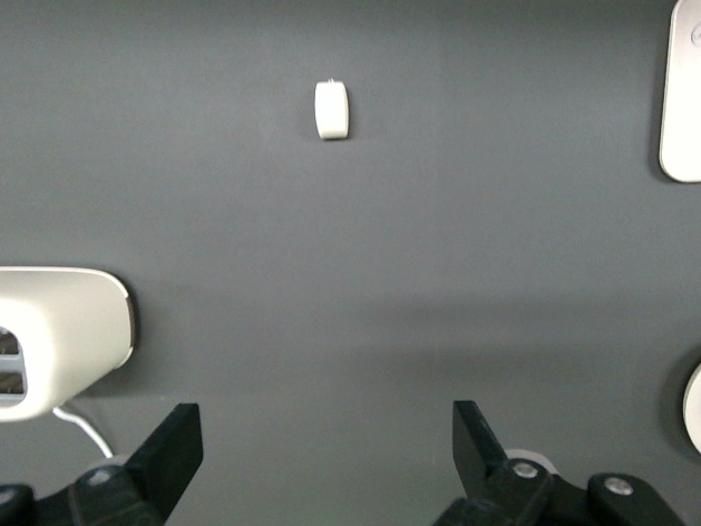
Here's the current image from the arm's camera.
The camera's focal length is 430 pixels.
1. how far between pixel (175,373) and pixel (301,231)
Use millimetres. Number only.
265
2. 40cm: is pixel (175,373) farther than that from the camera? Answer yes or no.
Yes.
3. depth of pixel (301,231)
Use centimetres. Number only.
55.4
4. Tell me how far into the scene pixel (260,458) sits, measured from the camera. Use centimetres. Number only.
61.0
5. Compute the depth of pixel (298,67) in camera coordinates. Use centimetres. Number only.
52.2
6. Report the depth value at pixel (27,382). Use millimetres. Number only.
413
